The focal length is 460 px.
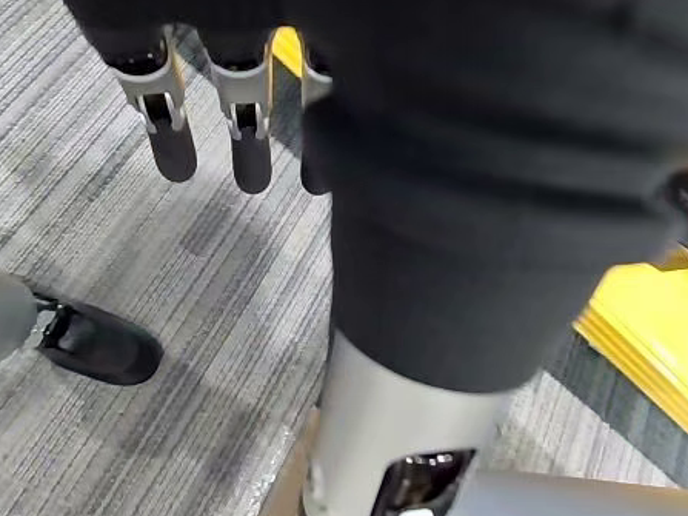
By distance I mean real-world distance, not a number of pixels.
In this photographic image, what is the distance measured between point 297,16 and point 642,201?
0.05 meters

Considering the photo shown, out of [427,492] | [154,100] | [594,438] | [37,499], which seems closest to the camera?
[427,492]

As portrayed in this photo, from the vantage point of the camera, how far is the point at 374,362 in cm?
7.1

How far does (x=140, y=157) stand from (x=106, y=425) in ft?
1.05

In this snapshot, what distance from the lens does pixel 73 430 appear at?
1.535 feet

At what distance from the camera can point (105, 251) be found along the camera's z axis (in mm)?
528

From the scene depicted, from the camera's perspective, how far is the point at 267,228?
2.000ft

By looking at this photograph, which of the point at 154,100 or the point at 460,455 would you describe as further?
the point at 154,100

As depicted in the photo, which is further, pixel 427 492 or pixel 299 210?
pixel 299 210

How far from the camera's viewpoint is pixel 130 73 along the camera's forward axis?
0.429 ft

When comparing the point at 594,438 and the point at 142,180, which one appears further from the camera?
the point at 594,438

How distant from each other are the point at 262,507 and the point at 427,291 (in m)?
0.56

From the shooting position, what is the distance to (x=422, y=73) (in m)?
0.06

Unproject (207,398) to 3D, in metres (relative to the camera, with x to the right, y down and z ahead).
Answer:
(-0.163, 0.166, 0.528)

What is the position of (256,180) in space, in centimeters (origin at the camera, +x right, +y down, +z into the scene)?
(-3.5, -3.0, 18.6)

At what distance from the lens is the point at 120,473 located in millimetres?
474

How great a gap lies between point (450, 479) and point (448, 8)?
0.223 ft

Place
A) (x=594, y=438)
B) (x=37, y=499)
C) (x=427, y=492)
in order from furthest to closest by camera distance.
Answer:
(x=594, y=438)
(x=37, y=499)
(x=427, y=492)

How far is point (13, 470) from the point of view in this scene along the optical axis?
0.44m

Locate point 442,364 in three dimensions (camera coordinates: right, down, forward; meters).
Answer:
(0.014, 0.015, 0.067)

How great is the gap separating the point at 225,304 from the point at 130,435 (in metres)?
0.18

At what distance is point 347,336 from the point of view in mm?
74

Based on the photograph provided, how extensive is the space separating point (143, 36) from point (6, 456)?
0.52 metres
